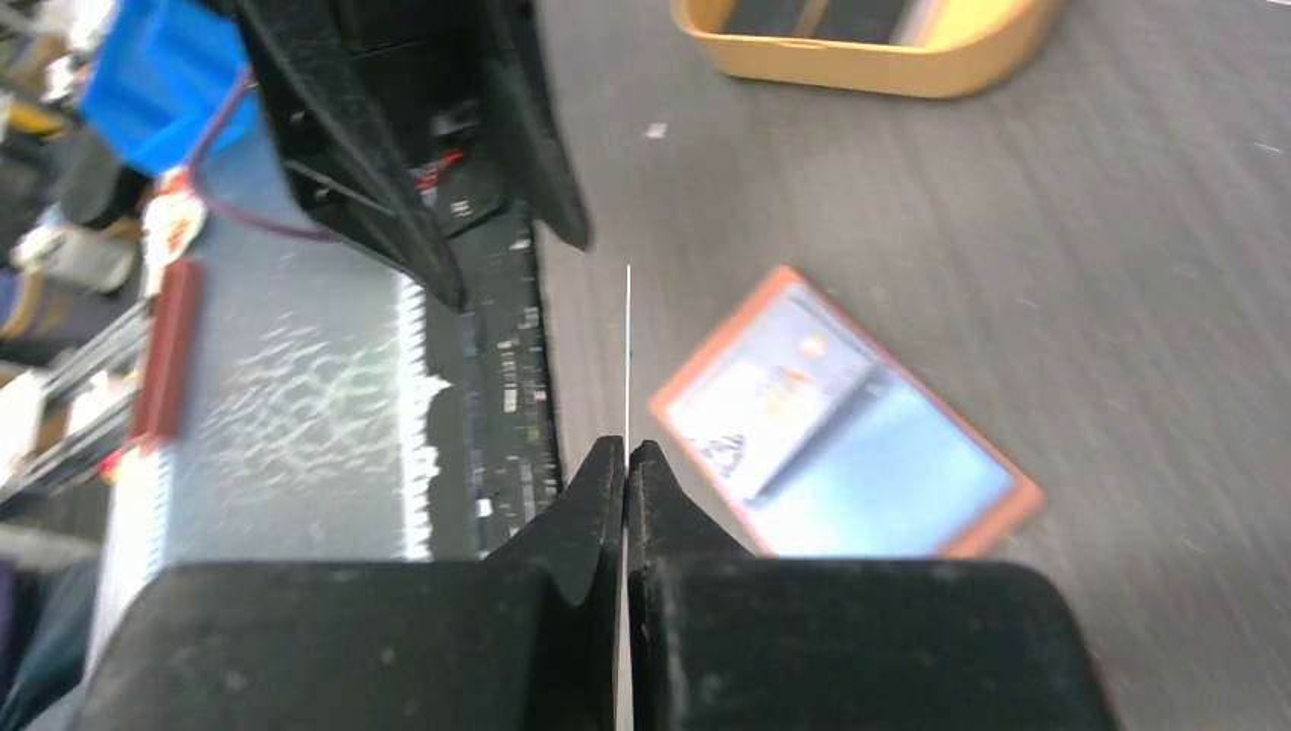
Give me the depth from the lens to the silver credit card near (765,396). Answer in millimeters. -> 316 millimeters.
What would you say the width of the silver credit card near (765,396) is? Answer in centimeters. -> 6.1 centimeters.
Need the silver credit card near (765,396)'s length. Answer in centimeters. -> 9.2 centimeters.
